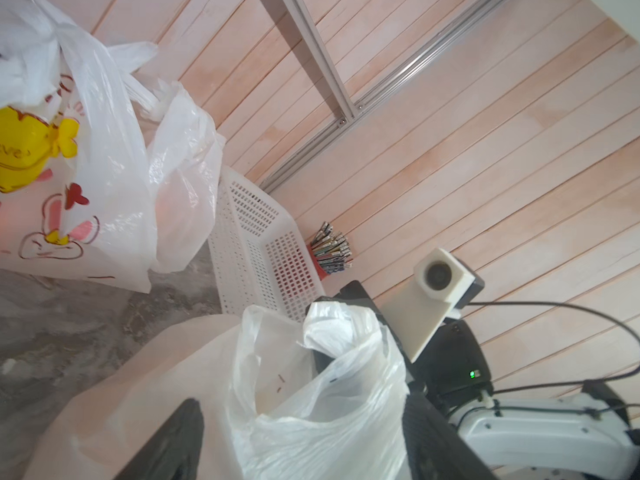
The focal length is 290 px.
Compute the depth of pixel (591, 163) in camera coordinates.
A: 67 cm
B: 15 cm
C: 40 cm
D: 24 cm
A
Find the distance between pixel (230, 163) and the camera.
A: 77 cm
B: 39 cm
A
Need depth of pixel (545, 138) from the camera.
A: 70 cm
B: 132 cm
A
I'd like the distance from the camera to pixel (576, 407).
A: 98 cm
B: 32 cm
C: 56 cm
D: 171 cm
B
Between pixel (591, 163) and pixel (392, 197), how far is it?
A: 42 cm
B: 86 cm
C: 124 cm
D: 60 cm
A
